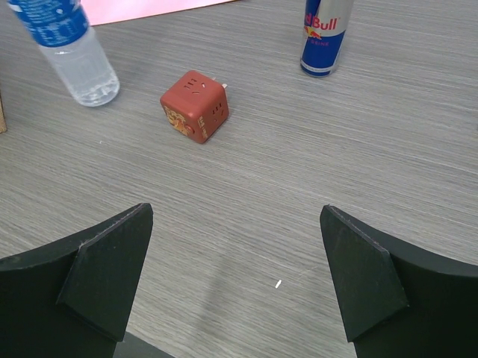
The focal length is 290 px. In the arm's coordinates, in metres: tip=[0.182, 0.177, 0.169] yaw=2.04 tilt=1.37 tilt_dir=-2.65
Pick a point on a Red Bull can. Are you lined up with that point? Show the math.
Red Bull can: pixel (326, 22)
Going straight down, the gripper lands at: (255, 273)
Offset right in the image ≈ 0.090 m
Offset up in the image ≈ 0.254 m
Image right, in the arm's axes = (cos(yaw), sin(yaw)) = (cos(2.04), sin(2.04)) = (-0.452, 0.892)
Image up, in the arm's axes = (-sin(yaw), cos(yaw)) = (-0.892, -0.452)
Move = offset right × image right + offset up × image up = 0.090 × (-0.452, 0.892) + 0.254 × (-0.892, -0.452) = (-0.267, -0.035) m
New position = tip + move = (0.182, 0.177) + (-0.267, -0.035) = (-0.085, 0.142) m
Distance to move = √((-0.267)² + (-0.035)²) = 0.269 m
Lined up (within 0.02 m)? 0.269 ≥ 0.02, so no
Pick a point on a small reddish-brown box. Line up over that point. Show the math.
Small reddish-brown box: pixel (195, 104)
Going straight down, the gripper lands at: (255, 273)
Offset right in the image ≈ -0.058 m
Offset up in the image ≈ 0.171 m
Image right, in the arm's axes = (cos(yaw), sin(yaw)) = (cos(2.04), sin(2.04)) = (-0.452, 0.892)
Image up, in the arm's axes = (-sin(yaw), cos(yaw)) = (-0.892, -0.452)
Move = offset right × image right + offset up × image up = -0.058 × (-0.452, 0.892) + 0.171 × (-0.892, -0.452) = (-0.126, -0.129) m
New position = tip + move = (0.182, 0.177) + (-0.126, -0.129) = (0.056, 0.048) m
Distance to move = √((-0.126)² + (-0.129)²) = 0.180 m
Lined up before moving (within 0.02 m)? 0.180 ≥ 0.02, so no
